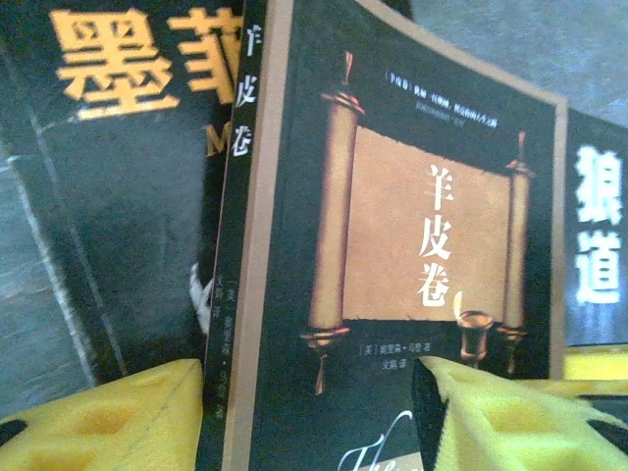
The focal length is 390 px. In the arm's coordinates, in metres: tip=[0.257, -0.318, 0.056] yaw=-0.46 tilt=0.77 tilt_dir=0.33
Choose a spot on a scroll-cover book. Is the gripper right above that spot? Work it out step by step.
Scroll-cover book: at (392, 295)
Going straight down, the gripper lands at: (301, 373)
Offset right in the image ≈ 0.034 m
Offset up in the image ≈ 0.018 m
Image right, in the arm's axes = (cos(yaw), sin(yaw)) = (cos(-0.46), sin(-0.46)) = (0.896, -0.444)
Image up, in the arm's axes = (-sin(yaw), cos(yaw)) = (0.444, 0.896)
Move = offset right * image right + offset up * image up = 0.034 * (0.896, -0.444) + 0.018 * (0.444, 0.896) = (0.038, 0.001) m
Target = tip + move = (0.257, -0.318) + (0.038, 0.001) = (0.295, -0.317) m
Distance to move = sqrt(0.038^2 + 0.001^2) = 0.038 m
Lined up (within 0.02 m)? 0.038 >= 0.02, so no
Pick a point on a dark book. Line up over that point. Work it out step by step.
Dark book: at (119, 196)
Going straight down, the gripper lands at: (301, 373)
Offset right in the image ≈ -0.038 m
Offset up in the image ≈ 0.048 m
Image right, in the arm's axes = (cos(yaw), sin(yaw)) = (cos(-0.46), sin(-0.46)) = (0.896, -0.444)
Image up, in the arm's axes = (-sin(yaw), cos(yaw)) = (0.444, 0.896)
Move = offset right * image right + offset up * image up = -0.038 * (0.896, -0.444) + 0.048 * (0.444, 0.896) = (-0.013, 0.060) m
Target = tip + move = (0.257, -0.318) + (-0.013, 0.060) = (0.244, -0.258) m
Distance to move = sqrt((-0.013)^2 + 0.060^2) = 0.061 m
Lined up to begin with (within 0.02 m)? 0.061 >= 0.02, so no
